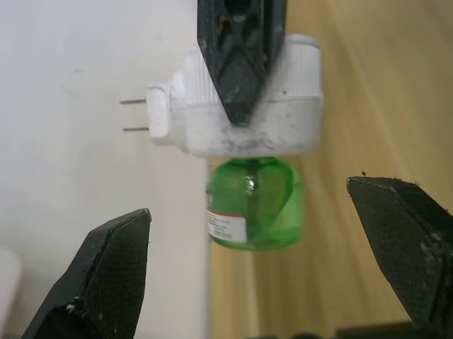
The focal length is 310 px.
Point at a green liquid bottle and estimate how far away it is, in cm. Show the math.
Position in the image: (255, 204)
Opposite edges: (253, 158), (258, 249)
Apparent size = √((258 - 253)² + (249 - 158)²) = 91 px
Actual size ≈ 3.5 cm
Depth = focal length × actual size / apparent size = 310 × 3.5 / 91 = 11.9 cm
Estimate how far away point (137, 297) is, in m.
0.080
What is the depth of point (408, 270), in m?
0.072
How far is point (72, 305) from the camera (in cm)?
5.9
